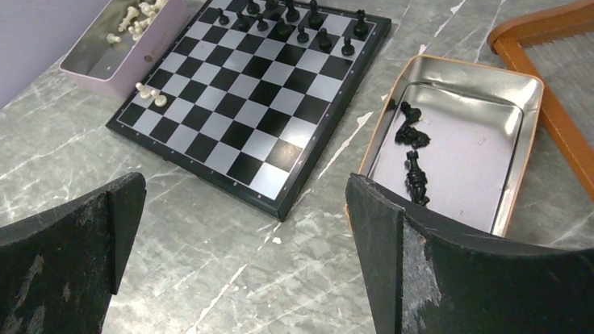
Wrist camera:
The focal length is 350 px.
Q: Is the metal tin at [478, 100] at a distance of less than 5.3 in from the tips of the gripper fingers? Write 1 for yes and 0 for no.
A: 0
